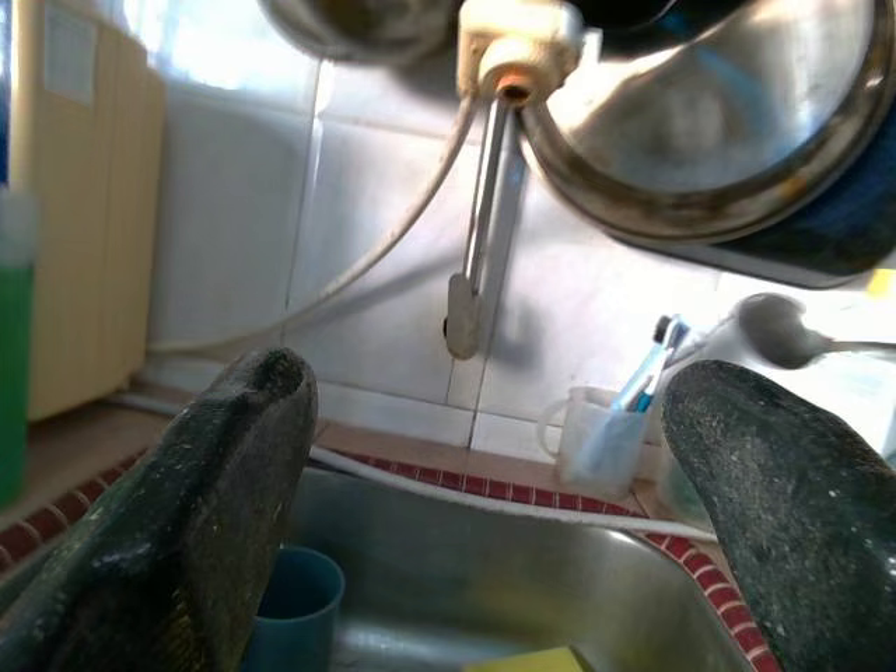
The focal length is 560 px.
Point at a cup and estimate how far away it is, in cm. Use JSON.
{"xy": [595, 455], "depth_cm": 46.8}
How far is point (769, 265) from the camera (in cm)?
48.0
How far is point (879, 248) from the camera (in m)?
0.46
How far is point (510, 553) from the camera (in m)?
0.45
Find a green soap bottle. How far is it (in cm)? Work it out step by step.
Pixel: (17, 209)
Edges: (18, 195), (18, 494)
Apparent span = 494 - 195 = 299 px
Real span: about 16.8 cm
Distance = focal length * real span / apparent span = 560 * 16.8 / 299 = 31.5 cm
